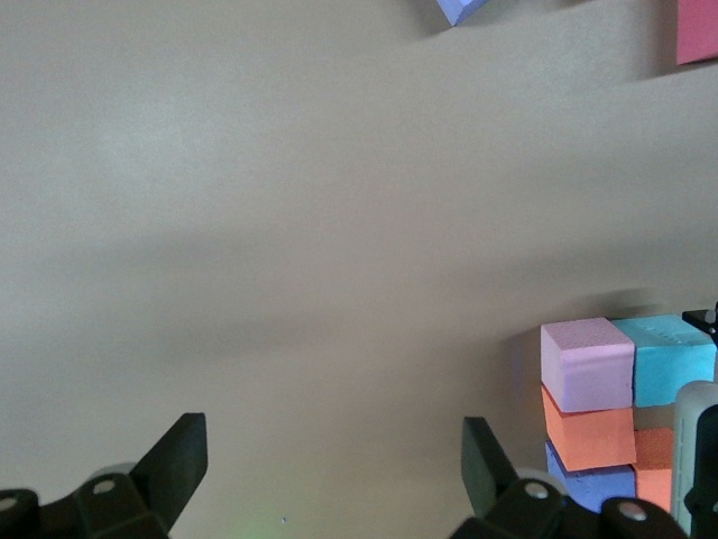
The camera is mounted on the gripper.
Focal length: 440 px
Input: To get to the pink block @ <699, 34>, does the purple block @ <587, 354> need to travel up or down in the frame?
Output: Up
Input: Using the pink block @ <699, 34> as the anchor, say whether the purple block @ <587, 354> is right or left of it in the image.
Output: Left
